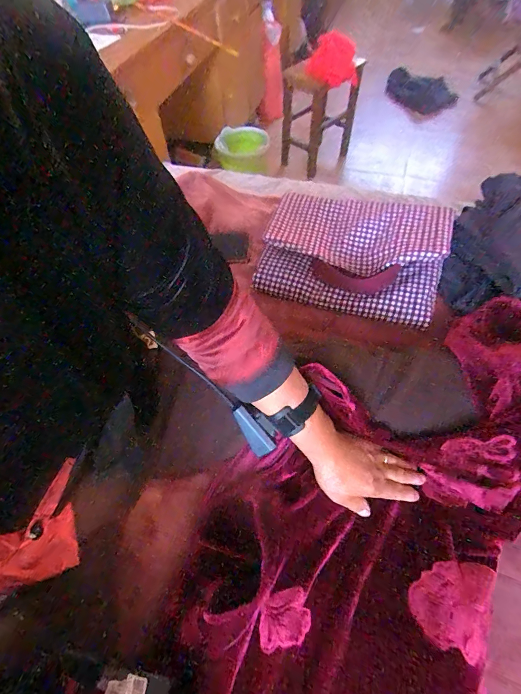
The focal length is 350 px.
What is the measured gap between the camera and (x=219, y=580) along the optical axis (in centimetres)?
39.6

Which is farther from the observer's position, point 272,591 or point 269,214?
point 269,214

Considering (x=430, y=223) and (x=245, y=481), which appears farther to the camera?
(x=430, y=223)

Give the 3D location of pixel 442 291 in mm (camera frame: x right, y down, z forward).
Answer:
(311, -94, 605)

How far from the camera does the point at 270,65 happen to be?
203.9 cm

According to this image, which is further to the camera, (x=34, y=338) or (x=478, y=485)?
(x=478, y=485)

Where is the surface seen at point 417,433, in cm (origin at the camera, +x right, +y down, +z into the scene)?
(21.2, 11.8, 47.5)

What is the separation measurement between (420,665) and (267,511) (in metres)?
0.21

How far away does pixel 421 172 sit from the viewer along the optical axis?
6.111ft

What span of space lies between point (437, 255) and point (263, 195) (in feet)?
1.46

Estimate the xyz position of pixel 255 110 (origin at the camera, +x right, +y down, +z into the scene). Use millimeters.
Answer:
(-34, -1546, 2294)

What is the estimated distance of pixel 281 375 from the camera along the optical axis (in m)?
0.39

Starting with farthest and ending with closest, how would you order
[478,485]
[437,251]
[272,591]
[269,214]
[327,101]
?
[327,101] > [269,214] > [437,251] > [478,485] > [272,591]

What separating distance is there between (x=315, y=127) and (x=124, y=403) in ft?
7.46

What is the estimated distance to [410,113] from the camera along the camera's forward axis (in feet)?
6.21

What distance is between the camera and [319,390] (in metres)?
0.44

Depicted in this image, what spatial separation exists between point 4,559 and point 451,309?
66.3 centimetres

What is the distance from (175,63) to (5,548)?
1.60 meters

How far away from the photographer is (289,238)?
2.163ft

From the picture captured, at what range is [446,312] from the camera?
0.61m

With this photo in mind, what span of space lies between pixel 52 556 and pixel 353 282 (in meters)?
0.56

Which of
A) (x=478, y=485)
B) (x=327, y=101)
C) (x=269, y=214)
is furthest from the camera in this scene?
(x=327, y=101)

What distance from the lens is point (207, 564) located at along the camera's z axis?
0.41 metres
